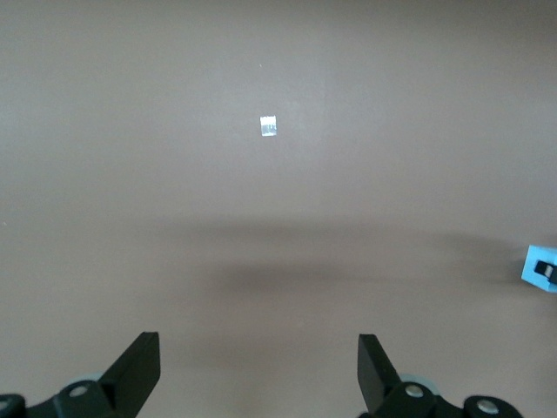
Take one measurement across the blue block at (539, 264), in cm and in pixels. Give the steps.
Real span ~ 6.8 cm
Edges: (539, 246), (539, 287)
Span in pixels = 287 - 246 = 41 px
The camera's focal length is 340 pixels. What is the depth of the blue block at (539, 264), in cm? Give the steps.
Distance = focal length * real span / span in pixels = 340 * 6.8 / 41 = 56.4 cm
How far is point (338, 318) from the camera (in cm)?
60.5
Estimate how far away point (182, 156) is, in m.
0.55
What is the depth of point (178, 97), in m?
0.53
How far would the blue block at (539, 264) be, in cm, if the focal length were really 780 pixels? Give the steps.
Distance = focal length * real span / span in pixels = 780 * 6.8 / 41 = 129.4 cm
